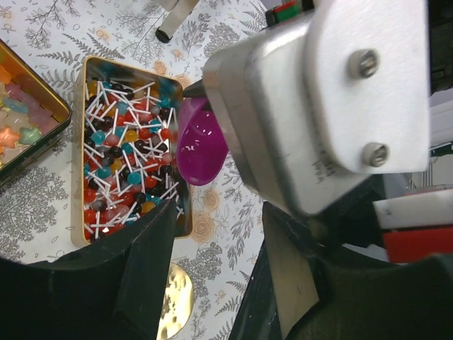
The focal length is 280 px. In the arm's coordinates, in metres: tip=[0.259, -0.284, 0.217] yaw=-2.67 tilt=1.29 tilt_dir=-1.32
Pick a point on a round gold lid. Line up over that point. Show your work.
Round gold lid: at (173, 301)
Where the gripper would land: (107, 237)
Gap right in the image ≈ 0.080 m
Gap up in the image ≈ -0.066 m
Image right, in the arm's axes = (cos(yaw), sin(yaw)) = (cos(-2.67), sin(-2.67)) = (-0.891, -0.454)
Image up, in the arm's axes = (-sin(yaw), cos(yaw)) = (0.454, -0.891)
Move = gap right * image right + gap up * image up = 0.080 * (-0.891, -0.454) + (-0.066) * (0.454, -0.891) = (-0.101, 0.022) m
Target = tip + move = (0.259, -0.284) + (-0.101, 0.022) = (0.158, -0.262) m
Distance to move = sqrt((-0.101)^2 + 0.022^2) = 0.103 m
Lined up before the move (within 0.02 m)? 0.103 >= 0.02, so no
